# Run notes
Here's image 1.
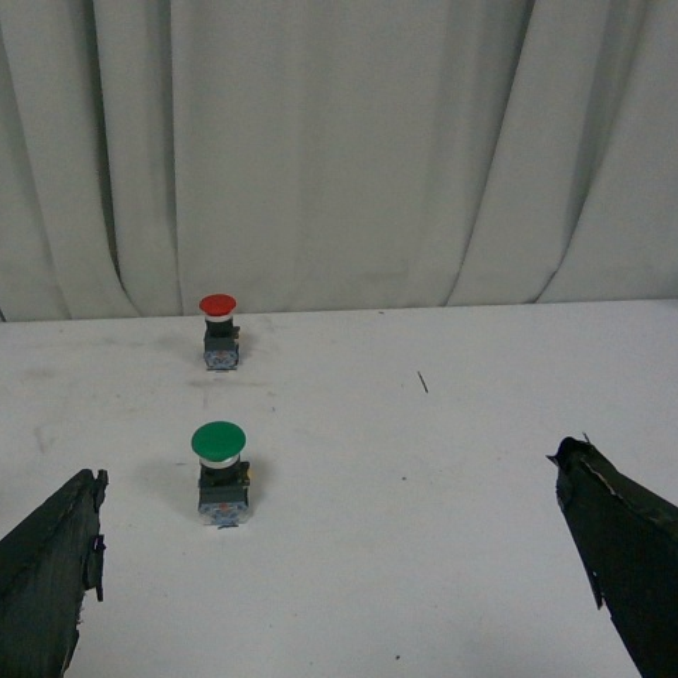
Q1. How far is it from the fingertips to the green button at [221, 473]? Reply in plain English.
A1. Approximately 305mm.

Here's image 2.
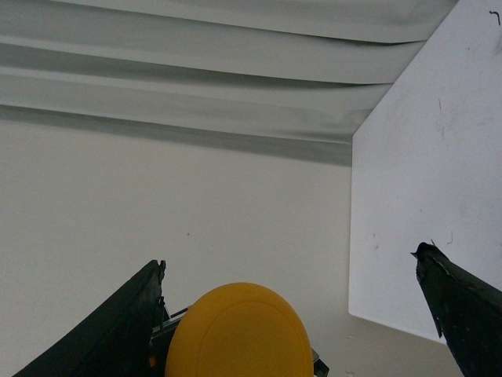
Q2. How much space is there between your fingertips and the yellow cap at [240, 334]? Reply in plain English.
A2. approx 28mm

